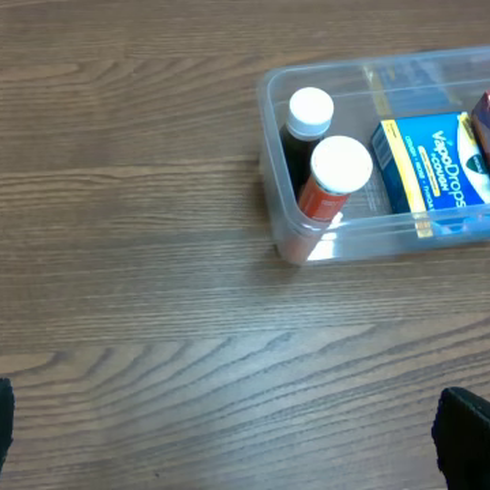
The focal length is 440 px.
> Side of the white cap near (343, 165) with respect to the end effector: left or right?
right
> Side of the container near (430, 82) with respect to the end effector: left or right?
right
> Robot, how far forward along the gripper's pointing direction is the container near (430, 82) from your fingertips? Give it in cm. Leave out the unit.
30.7
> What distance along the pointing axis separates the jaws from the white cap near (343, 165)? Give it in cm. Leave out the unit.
17.1
